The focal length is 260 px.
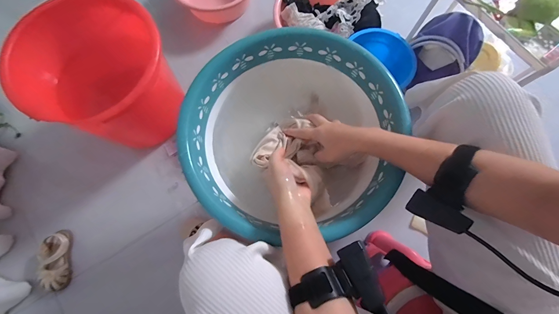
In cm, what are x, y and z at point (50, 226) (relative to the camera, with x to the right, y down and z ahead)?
(-75.3, 22.8, 85.2)

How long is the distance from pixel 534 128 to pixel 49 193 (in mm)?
1250

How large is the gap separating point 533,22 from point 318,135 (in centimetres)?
58.0

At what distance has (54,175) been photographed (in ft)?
2.991

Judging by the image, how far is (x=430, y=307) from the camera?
449 millimetres

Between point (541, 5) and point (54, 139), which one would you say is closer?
point (541, 5)

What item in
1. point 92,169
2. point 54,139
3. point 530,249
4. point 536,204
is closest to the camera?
point 536,204

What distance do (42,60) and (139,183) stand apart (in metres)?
0.675

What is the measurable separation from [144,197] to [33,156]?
42.1cm

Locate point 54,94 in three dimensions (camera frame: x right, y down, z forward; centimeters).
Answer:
(-54.3, -15.2, 62.5)

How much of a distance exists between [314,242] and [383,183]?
153 mm

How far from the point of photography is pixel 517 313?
0.333m

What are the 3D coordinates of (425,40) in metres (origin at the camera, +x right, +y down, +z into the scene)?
(0.411, -0.330, 0.729)

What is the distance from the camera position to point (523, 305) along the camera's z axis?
334 mm

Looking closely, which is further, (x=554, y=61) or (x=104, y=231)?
(x=104, y=231)

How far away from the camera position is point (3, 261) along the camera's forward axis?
0.711 m

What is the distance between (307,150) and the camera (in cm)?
47.6

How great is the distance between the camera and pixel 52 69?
62.6 cm

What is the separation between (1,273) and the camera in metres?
0.692

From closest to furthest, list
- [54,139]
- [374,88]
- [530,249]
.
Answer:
[530,249] < [374,88] < [54,139]

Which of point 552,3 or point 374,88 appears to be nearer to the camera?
point 374,88

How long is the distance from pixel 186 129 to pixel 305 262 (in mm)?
274

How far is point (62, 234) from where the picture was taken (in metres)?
0.703
